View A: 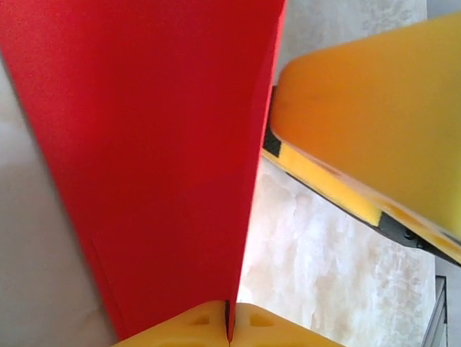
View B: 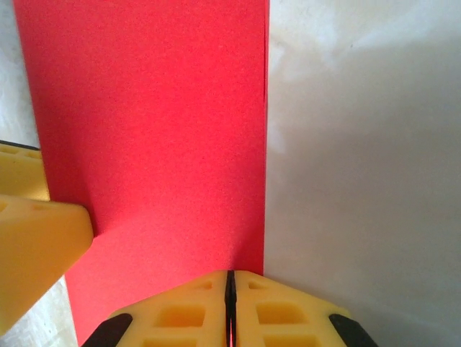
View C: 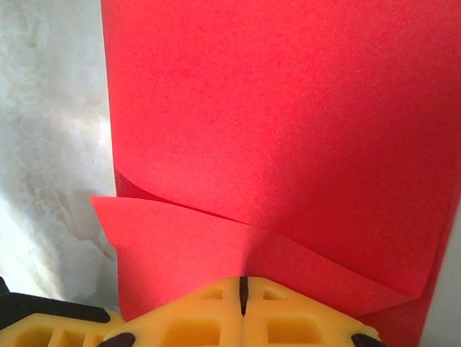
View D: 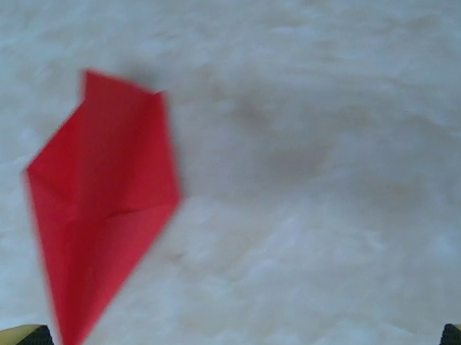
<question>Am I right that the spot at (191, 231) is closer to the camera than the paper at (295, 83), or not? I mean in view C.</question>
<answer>No</answer>
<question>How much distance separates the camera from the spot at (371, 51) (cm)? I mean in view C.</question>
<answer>6.3cm</answer>
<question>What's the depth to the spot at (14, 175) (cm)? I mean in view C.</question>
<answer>19.7cm</answer>
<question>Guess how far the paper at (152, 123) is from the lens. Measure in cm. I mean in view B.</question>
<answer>8.9cm</answer>
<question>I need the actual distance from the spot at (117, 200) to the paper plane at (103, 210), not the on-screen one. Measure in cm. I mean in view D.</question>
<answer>1.3cm</answer>
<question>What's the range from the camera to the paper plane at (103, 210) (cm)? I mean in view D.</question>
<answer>28.9cm</answer>
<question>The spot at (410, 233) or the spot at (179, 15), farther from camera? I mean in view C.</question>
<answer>The spot at (179, 15)</answer>
